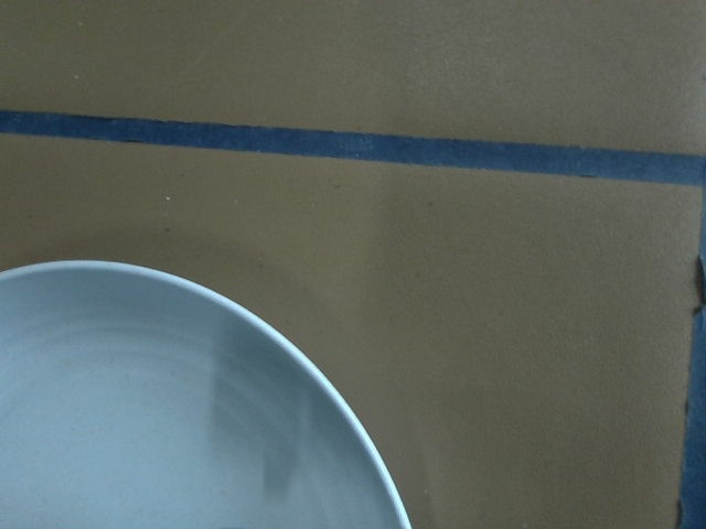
Q1. Let me know the depth of the spot at <520, 463>. Use a full sentence.
A1. From the viewpoint of this photo, the spot at <520, 463> is 0.167 metres away.

Q2. Is the spot at <77, 277> nearer than 0.42 metres to the camera or not? Yes or no?
A2. yes

Q3. how far is the spot at <60, 405> from the spot at <680, 457> in real life
Use a full sentence.
A3. A straight line from the spot at <680, 457> to the spot at <60, 405> would be 0.213 metres long.

